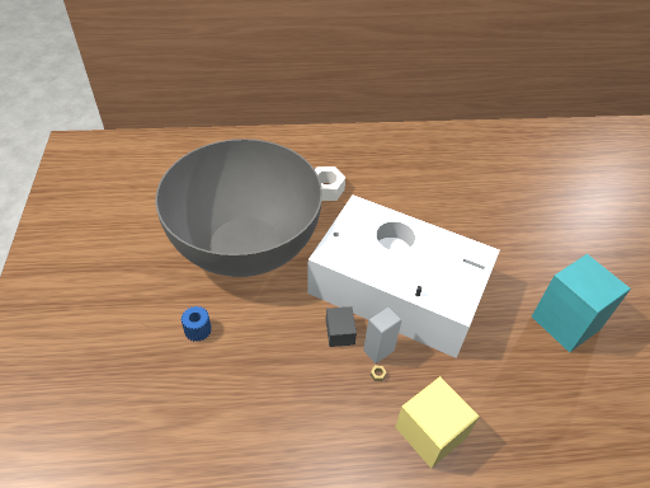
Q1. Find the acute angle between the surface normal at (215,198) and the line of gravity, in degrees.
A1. 49

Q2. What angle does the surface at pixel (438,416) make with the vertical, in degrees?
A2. 90

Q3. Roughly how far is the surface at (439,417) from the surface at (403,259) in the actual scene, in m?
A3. 0.157

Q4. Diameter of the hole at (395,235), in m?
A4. 0.039

